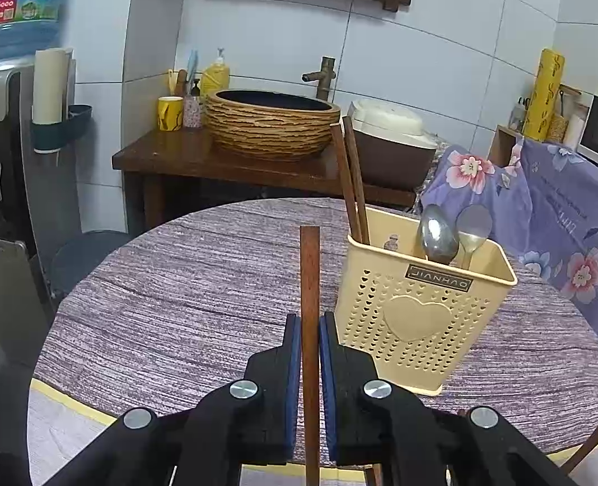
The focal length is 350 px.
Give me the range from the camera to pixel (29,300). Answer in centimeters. The depth is 71.7 centimeters.
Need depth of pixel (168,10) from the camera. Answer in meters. 0.866 meters from the camera.
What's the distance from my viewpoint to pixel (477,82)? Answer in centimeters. The depth is 110.2 centimeters.
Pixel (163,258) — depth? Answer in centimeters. The depth is 44.0 centimeters.
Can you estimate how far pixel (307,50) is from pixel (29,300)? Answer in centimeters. About 117.9 centimeters, straight-line.
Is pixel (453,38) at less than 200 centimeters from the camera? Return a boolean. True
